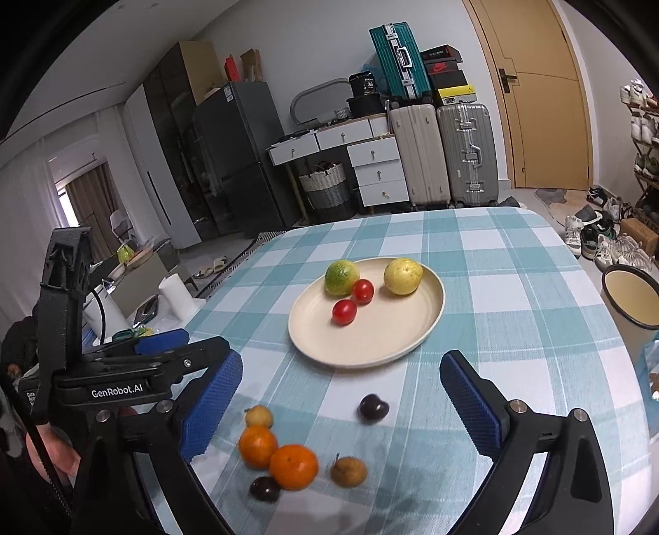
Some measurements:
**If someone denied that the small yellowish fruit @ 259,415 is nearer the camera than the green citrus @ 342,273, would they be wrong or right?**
wrong

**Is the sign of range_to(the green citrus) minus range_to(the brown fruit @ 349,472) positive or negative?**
positive

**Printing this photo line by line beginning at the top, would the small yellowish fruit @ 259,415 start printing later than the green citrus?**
yes

